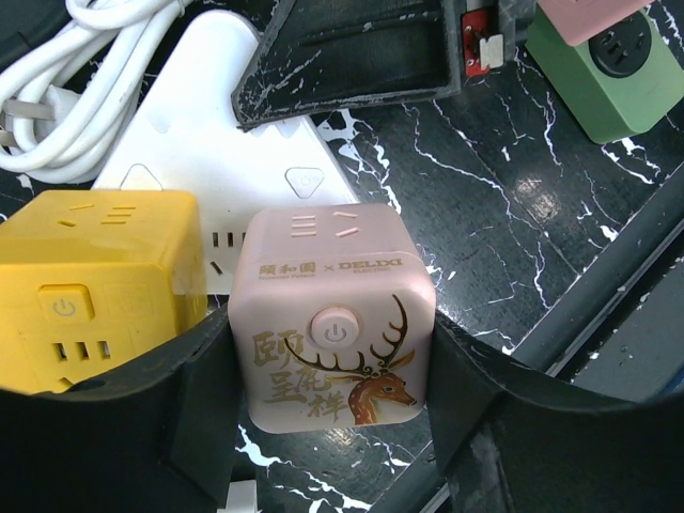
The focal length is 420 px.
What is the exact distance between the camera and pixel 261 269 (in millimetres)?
114

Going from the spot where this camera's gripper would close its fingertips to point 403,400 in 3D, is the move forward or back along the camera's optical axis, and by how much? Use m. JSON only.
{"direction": "back", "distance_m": 0.023}

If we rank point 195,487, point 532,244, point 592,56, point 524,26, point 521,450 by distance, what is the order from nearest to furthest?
1. point 521,450
2. point 195,487
3. point 524,26
4. point 592,56
5. point 532,244

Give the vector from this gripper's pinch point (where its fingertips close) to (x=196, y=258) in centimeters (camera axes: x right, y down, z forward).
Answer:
(-5.7, -2.0, 1.6)

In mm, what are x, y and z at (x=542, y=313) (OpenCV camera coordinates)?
(123, 33, 257)

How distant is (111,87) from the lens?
6.67 inches

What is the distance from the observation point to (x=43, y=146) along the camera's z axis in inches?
6.29

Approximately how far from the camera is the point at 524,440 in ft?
0.220

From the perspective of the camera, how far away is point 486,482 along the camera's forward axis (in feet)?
0.275

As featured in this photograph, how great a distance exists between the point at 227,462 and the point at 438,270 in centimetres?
16.1

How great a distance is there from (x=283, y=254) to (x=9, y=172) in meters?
0.168

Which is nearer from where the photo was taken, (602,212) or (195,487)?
(195,487)

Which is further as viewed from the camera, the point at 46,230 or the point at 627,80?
the point at 627,80

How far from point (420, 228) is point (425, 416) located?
113 mm

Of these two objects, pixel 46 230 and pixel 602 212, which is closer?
pixel 46 230

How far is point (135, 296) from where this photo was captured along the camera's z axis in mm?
126

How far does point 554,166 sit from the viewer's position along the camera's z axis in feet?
0.817

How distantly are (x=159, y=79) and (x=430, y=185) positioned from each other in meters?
0.145

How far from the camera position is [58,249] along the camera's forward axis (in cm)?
12.3

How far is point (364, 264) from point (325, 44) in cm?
7.5

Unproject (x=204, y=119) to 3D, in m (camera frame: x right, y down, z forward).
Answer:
(-0.056, -0.057, 0.168)

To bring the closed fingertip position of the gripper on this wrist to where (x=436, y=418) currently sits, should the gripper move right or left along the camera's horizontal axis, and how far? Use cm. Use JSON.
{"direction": "right", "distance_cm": 3.0}

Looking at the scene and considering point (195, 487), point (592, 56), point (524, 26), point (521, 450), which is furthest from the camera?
point (592, 56)

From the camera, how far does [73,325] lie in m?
0.125

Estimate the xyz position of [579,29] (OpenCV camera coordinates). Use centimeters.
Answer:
(11.3, -11.1, 19.7)

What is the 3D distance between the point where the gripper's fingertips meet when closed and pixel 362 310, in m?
0.040

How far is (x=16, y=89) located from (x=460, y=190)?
21.4 cm
